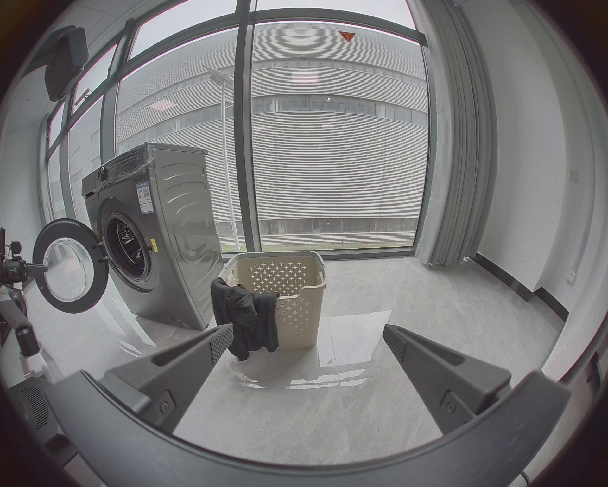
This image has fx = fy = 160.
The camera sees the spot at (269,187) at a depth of one hundred fifteen centimetres.
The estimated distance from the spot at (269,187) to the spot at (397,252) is one hundred twenty centimetres.
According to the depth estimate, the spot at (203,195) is seventy-two centimetres from the camera.
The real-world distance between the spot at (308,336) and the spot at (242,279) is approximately thirty-eight centimetres.
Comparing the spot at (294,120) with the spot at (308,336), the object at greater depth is the spot at (294,120).
